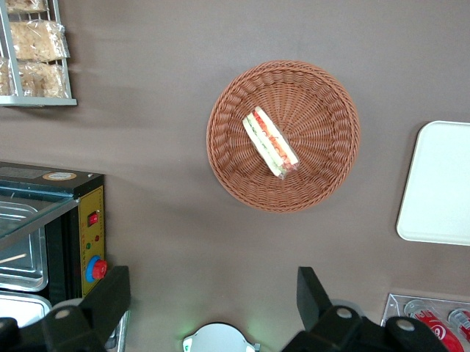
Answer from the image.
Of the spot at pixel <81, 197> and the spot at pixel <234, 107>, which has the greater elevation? The spot at pixel <81, 197>.
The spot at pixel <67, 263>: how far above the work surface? 128 millimeters.
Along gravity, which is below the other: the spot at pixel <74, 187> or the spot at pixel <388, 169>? The spot at pixel <388, 169>.
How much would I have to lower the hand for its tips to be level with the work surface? 463 millimeters.
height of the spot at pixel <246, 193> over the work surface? 37 millimeters.
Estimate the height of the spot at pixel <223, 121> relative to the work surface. 32 millimeters.
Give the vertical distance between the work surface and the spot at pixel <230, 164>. 18 millimeters.
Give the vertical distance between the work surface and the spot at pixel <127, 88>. 0 millimeters.
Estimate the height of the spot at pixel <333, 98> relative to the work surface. 40 millimeters.
